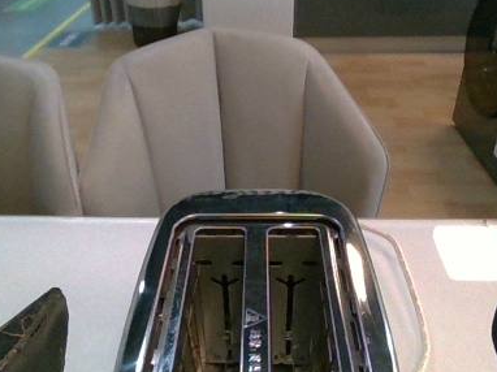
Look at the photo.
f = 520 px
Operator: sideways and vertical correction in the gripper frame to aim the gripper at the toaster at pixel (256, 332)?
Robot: Right: 3 millimetres, down: 150 millimetres
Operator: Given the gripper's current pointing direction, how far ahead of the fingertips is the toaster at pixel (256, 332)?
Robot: ~144 millimetres
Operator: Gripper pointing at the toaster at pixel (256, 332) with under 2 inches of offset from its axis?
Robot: No
